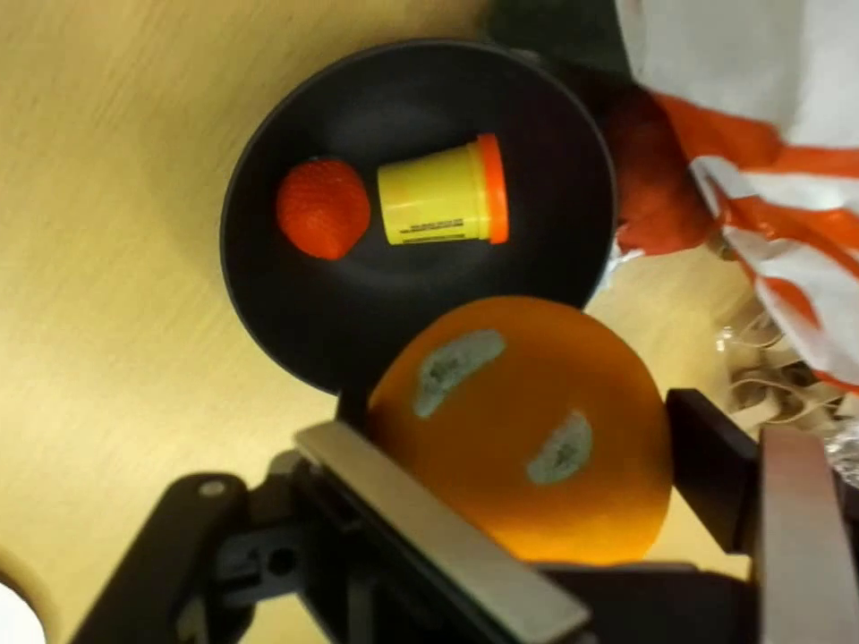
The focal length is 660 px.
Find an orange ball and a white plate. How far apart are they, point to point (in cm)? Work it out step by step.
Orange ball: at (521, 429), depth ~ 13.6 cm
White plate: at (4, 618), depth ~ 47.0 cm
Offset in the image plane ~ 36.0 cm
Depth offset = 47.0 - 13.6 = 33.4 cm
Total distance = sqrt(offset in the image plane**2 + depth offset**2) = sqrt(36.0**2 + 33.4**2) = 49.1 cm
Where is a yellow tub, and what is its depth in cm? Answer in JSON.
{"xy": [436, 195], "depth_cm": 29.5}
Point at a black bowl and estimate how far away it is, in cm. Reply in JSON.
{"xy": [395, 322], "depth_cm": 34.7}
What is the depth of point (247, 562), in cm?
11.0
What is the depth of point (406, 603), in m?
0.087
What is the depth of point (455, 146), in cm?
31.8
